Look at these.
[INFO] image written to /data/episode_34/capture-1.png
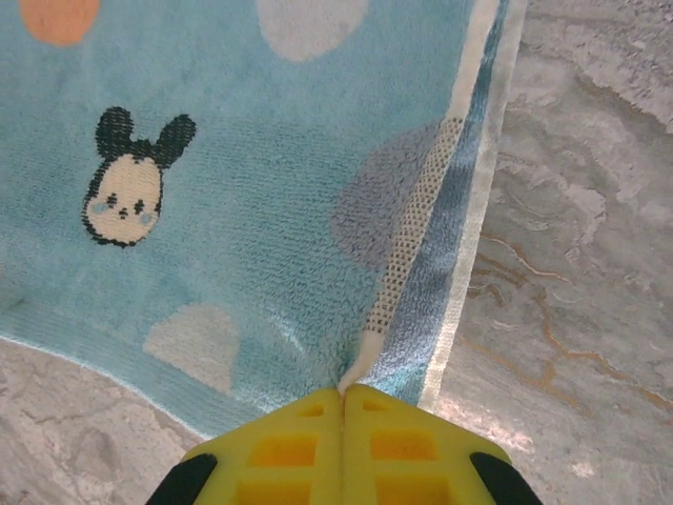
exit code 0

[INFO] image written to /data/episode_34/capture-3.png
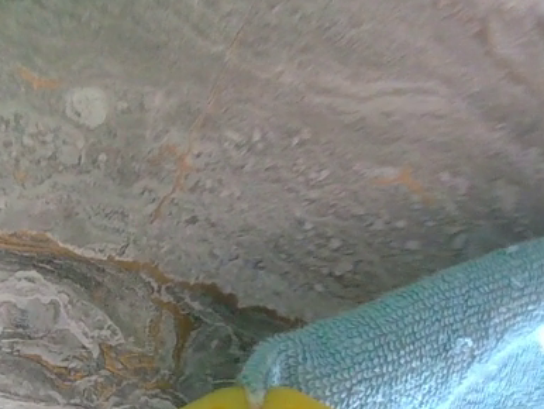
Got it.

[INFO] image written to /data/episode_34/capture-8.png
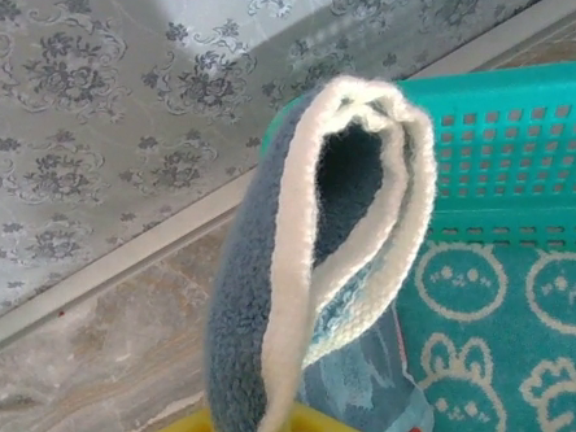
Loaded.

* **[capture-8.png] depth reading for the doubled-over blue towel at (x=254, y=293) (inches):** 3
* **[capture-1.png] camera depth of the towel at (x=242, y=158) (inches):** 6
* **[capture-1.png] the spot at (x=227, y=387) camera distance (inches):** 5
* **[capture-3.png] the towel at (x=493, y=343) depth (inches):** 5
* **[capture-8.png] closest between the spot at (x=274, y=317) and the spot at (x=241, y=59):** spot at (x=274, y=317)
